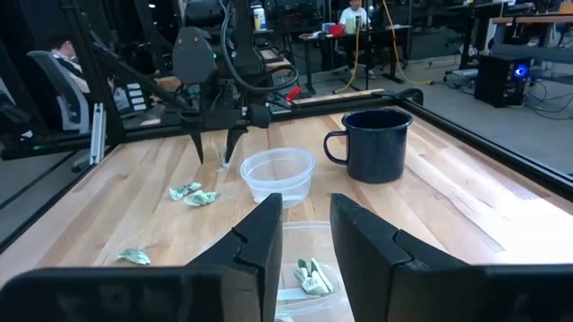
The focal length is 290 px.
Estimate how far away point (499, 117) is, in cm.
262.9
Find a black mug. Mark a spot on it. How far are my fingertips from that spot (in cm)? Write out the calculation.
Where the fingertips would meet: pixel (313, 210), depth ~ 10.9 cm
Black mug: pixel (374, 133), depth ~ 40.0 cm
Ahead = object depth - fingertip depth = 40.0 - 10.9 = 29.1 cm
Right of the fingertips ~ 11.2 cm
Down from the fingertips ~ -5.6 cm
Straight-line distance = sqrt(ahead**2 + right**2 + down**2) = sqrt(29.1**2 + 11.2**2 + (-5.6)**2) = 31.7 cm
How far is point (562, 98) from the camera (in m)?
2.850
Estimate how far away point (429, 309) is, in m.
0.049
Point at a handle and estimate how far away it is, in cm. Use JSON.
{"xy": [337, 133], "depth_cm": 45.6}
